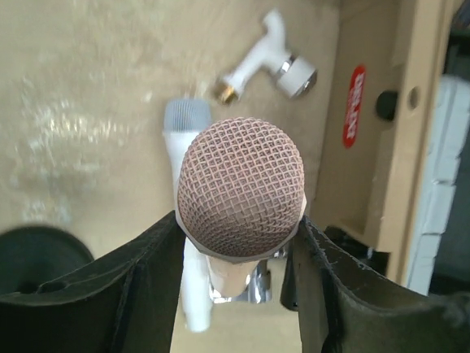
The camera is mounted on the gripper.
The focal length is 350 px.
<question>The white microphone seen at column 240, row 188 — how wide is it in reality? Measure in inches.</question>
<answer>The white microphone seen at column 240, row 188: about 1.7 in.</answer>
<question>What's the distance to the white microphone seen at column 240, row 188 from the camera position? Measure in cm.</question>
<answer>Roughly 10.8 cm from the viewpoint.</answer>
